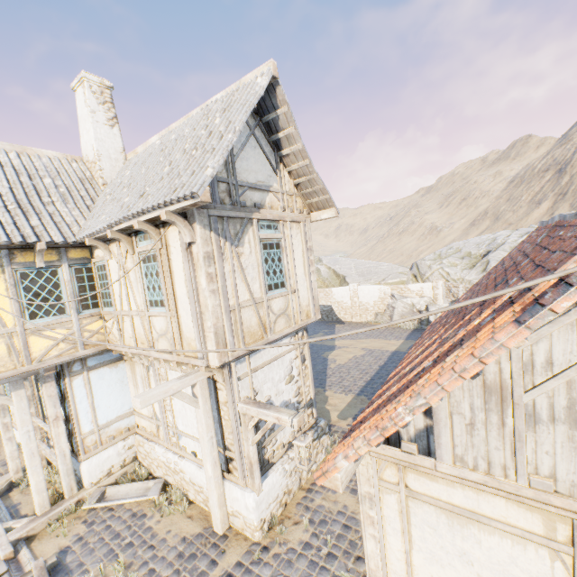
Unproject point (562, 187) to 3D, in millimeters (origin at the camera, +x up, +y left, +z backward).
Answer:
(16268, -44280, -46688)

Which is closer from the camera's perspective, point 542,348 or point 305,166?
point 542,348

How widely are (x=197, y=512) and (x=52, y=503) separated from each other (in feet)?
14.0

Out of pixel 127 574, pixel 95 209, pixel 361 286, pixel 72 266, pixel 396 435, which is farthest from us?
pixel 361 286

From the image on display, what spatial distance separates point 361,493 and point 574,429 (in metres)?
2.98

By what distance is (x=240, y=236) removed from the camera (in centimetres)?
614

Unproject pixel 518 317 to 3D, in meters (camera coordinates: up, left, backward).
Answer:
(-0.24, -1.85, -2.32)

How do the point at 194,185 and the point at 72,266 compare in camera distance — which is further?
the point at 72,266

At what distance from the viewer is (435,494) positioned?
3850 mm

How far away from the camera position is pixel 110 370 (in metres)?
8.73

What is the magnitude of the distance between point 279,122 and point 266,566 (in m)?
9.53

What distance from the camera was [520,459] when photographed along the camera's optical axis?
3111 millimetres

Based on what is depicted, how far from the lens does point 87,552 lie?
21.0ft

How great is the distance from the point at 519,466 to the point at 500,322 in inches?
69.1

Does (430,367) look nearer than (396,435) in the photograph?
Yes

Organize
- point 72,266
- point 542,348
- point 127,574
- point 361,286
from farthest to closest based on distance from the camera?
point 361,286 → point 72,266 → point 127,574 → point 542,348

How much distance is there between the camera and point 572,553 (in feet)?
10.0

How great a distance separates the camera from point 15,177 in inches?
299

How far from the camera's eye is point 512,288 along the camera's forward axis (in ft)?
6.94

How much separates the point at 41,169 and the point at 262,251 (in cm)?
719

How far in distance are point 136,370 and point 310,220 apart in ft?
22.8

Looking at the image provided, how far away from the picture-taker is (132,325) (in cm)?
709

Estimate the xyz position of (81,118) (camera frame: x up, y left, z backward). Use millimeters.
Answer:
(5513, 6712, -9359)
